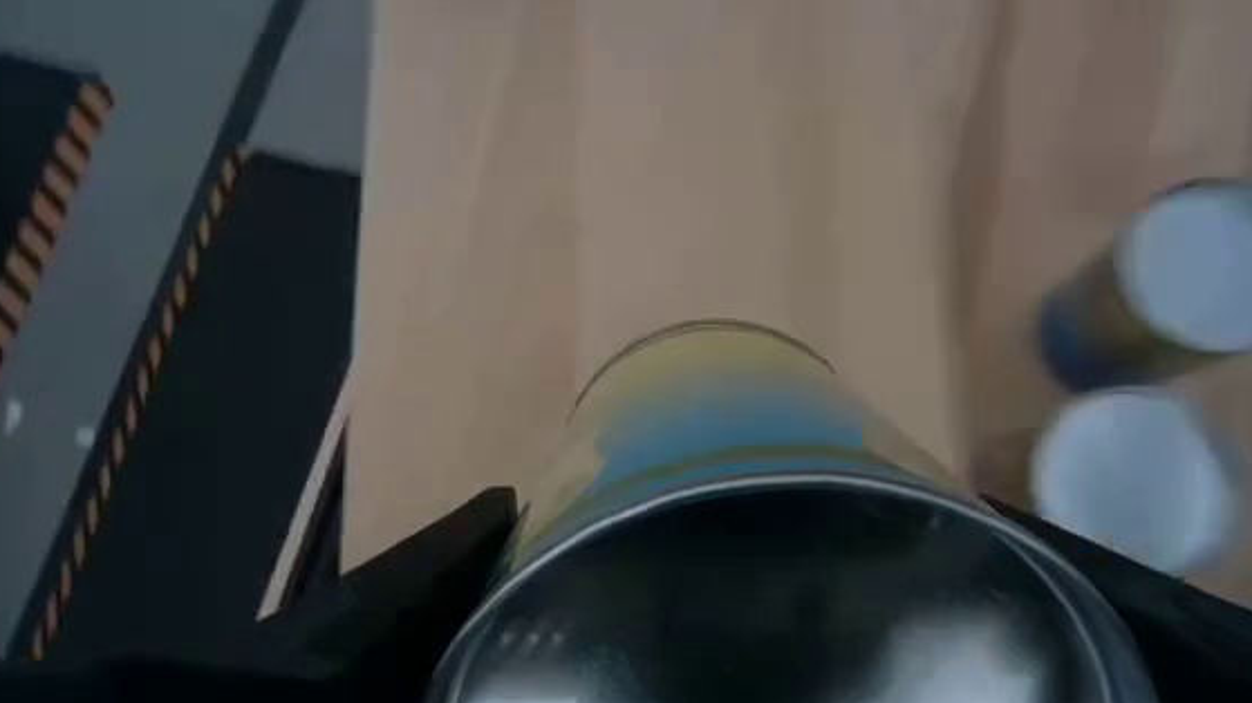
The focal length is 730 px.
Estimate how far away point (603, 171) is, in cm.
24.4
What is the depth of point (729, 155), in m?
0.24
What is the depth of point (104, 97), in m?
1.58
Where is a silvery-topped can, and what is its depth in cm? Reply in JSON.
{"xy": [1199, 292], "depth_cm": 26.1}
